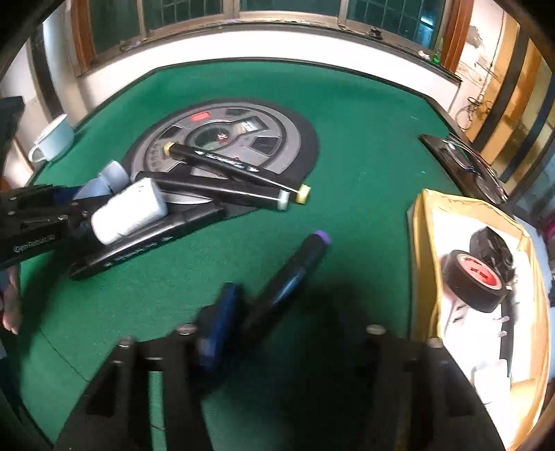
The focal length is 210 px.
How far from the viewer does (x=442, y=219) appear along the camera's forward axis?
14.1cm

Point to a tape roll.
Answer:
[475,277]

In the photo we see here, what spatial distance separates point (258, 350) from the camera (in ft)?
0.354

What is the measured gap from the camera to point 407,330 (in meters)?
0.114

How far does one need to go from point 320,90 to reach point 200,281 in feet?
1.171

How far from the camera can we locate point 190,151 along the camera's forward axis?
173mm

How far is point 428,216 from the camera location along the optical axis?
0.410ft

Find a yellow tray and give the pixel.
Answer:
(423, 249)

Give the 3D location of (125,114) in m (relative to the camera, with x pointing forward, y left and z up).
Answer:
(0.265, 0.276, 0.217)

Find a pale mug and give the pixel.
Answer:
[51,142]

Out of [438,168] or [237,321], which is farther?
[438,168]

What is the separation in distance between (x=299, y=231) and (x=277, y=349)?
81 mm

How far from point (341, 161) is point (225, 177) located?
0.371ft

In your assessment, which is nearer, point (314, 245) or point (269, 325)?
point (269, 325)

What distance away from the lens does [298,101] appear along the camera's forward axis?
271 mm

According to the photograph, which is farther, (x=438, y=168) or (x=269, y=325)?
(x=438, y=168)

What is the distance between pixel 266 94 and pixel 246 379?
0.351m

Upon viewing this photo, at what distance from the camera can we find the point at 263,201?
152 millimetres

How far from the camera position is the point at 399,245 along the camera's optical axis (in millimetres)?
150

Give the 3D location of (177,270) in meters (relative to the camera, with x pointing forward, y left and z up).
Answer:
(0.130, 0.068, -0.024)

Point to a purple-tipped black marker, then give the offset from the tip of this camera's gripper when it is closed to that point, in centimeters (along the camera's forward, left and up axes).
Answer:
[291, 277], offset (-0.3, -0.7, 1.1)
